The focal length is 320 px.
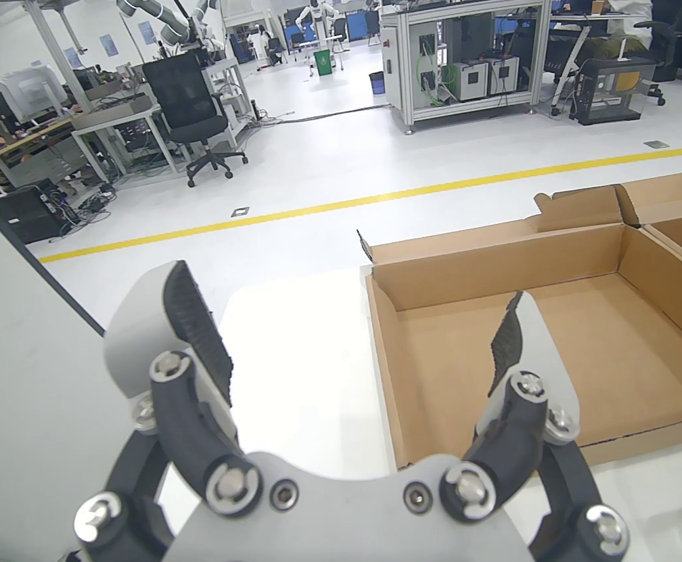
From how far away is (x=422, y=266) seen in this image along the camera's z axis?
38.3 cm

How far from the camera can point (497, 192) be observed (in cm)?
194.0

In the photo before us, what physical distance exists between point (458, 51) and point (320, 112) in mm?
1896

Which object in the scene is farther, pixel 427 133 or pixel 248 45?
pixel 248 45

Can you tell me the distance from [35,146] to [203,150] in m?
1.60

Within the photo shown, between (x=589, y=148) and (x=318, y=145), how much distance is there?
231.5cm

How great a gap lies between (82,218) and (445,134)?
352.8cm

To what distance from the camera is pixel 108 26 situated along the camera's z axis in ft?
11.91

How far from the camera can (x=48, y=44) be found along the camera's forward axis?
318.3 cm

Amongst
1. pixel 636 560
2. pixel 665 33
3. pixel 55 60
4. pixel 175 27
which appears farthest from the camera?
pixel 55 60

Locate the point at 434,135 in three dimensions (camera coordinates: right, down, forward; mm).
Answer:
(852, -1325, 2795)

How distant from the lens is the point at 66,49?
363.7 centimetres

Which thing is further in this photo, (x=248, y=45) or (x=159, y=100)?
(x=248, y=45)

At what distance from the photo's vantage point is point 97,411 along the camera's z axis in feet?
1.40

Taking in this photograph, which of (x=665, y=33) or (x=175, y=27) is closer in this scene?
(x=665, y=33)

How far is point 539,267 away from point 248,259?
174.7 cm

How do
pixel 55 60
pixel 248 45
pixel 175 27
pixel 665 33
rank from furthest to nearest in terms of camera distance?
pixel 248 45, pixel 55 60, pixel 175 27, pixel 665 33

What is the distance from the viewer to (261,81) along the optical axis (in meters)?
5.37

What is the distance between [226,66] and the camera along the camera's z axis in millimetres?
3545

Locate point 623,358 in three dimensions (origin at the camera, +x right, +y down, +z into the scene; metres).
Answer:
(0.283, 0.078, 0.294)

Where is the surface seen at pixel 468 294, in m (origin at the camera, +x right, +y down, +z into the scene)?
(0.161, 0.017, 0.393)

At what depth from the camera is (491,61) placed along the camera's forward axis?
2.66 meters

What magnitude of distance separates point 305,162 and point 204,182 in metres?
1.03
